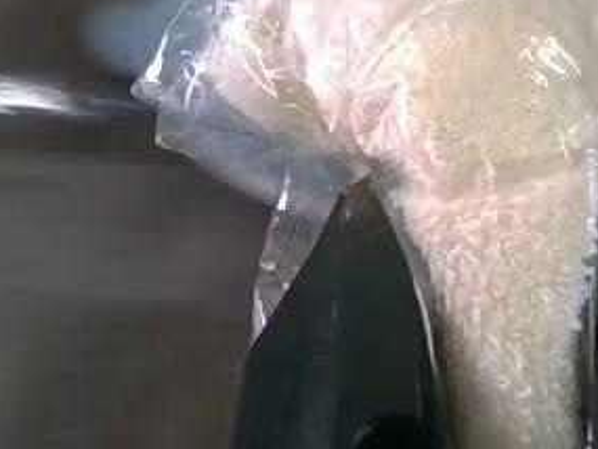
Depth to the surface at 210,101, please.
10.6 centimetres.
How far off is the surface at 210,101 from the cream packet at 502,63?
4.2 centimetres.
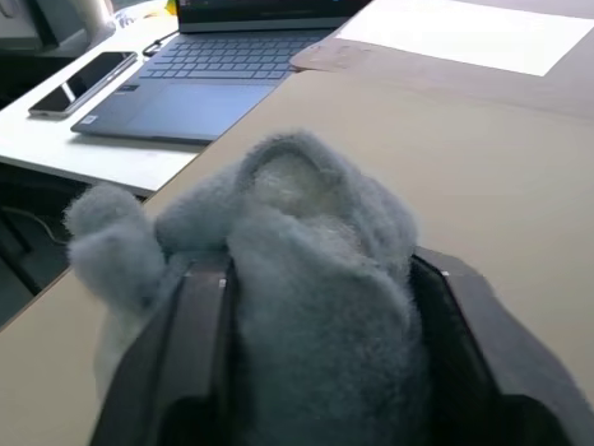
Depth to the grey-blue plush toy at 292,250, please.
7.7 centimetres.
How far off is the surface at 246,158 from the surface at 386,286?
3.5 centimetres.
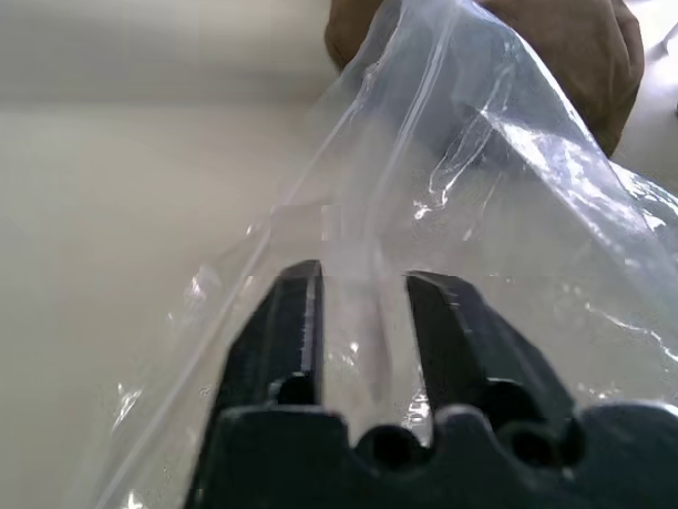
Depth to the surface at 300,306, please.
8.1 centimetres.
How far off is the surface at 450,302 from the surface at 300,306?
2.8 centimetres.
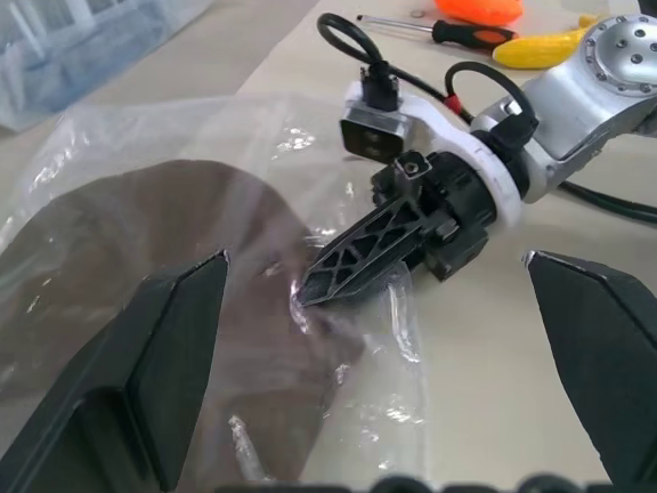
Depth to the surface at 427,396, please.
20.4 centimetres.
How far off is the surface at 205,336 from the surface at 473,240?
17.3 centimetres.
